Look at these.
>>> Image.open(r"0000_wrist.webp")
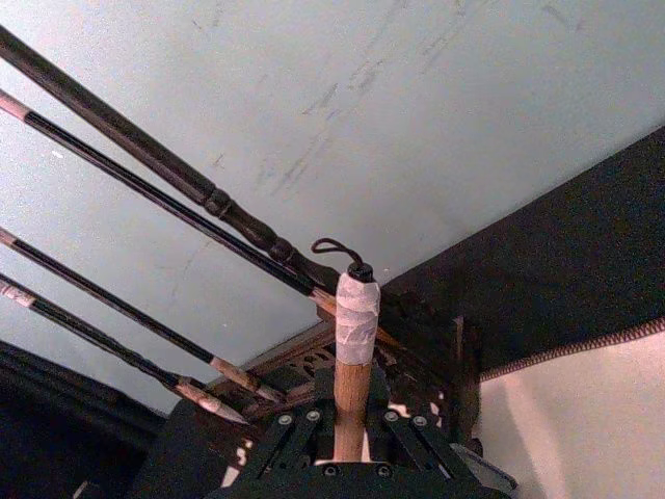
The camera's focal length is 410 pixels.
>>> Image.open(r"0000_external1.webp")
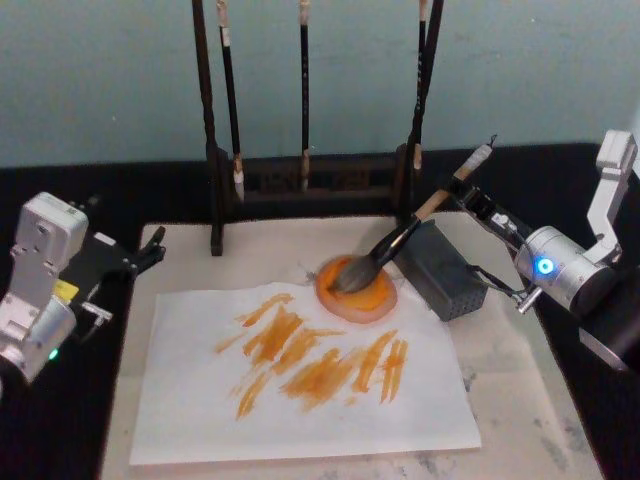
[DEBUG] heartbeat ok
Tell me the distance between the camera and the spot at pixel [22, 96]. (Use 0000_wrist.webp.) 39.5 cm.
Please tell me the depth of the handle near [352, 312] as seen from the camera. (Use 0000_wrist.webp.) 12.3 cm.
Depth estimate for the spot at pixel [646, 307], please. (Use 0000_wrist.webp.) 21.1 cm.
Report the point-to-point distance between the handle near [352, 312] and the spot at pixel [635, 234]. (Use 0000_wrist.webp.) 21.3 cm.
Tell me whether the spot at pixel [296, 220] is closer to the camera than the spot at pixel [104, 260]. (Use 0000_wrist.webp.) Yes.
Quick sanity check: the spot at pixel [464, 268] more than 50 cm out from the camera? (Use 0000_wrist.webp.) No.
